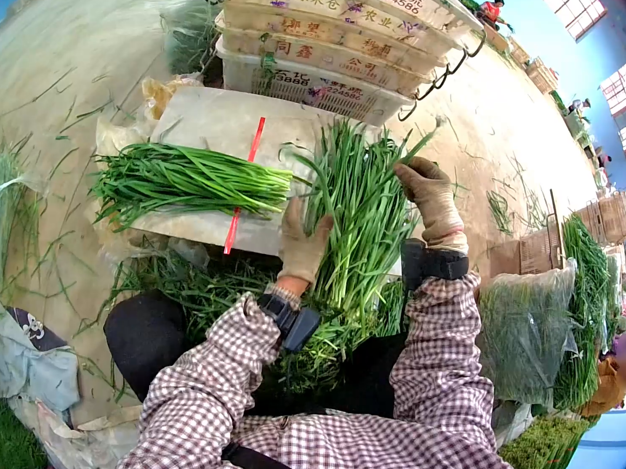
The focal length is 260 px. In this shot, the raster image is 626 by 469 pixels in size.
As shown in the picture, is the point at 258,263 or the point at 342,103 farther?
the point at 342,103

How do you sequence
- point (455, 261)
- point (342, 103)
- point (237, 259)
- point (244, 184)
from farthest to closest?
point (342, 103) > point (237, 259) > point (244, 184) > point (455, 261)

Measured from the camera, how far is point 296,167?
58.1cm

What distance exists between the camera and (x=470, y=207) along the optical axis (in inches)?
47.36

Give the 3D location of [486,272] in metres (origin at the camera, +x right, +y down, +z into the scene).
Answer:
(0.913, 0.194, 1.123)

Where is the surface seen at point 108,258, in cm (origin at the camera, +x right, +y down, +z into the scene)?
(-65.9, 7.6, 63.8)

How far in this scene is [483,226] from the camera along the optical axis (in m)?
1.206

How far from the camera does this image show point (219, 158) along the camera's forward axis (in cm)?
48.1

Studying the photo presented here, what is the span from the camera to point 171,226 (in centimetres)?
46.7

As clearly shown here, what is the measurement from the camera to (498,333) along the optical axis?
83.7cm

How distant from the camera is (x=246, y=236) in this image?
510mm

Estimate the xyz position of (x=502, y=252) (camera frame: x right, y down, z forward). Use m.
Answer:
(1.104, 0.097, 1.210)

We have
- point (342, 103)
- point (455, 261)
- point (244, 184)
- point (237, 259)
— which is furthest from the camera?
point (342, 103)

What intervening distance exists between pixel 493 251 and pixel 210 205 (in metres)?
1.401

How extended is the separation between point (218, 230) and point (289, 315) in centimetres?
23.5

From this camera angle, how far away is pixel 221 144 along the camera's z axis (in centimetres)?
55.3

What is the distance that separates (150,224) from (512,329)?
50.07 inches

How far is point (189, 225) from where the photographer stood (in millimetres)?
475

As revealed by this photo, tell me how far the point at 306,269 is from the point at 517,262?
62.05 inches

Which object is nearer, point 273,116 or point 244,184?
point 244,184

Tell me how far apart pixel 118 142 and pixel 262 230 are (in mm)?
534

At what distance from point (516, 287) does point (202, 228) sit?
1169mm
